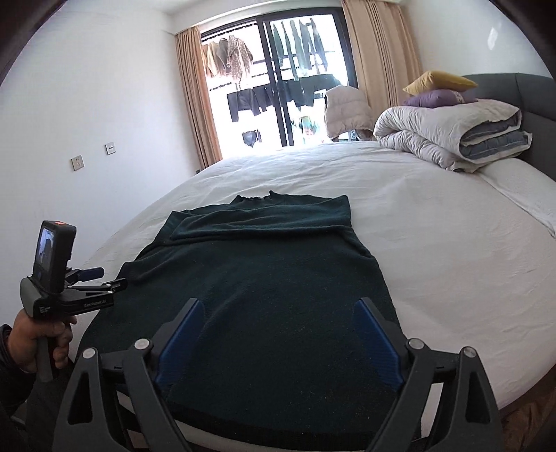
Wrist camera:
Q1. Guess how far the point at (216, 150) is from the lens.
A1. 241.8 centimeters

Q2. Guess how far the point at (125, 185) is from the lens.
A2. 133.9 centimeters

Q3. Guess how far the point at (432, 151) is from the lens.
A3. 78.4 centimeters

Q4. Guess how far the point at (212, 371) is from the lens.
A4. 18.5 centimeters

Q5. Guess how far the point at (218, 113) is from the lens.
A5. 303.5 centimeters

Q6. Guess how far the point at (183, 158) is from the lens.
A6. 214.9 centimeters

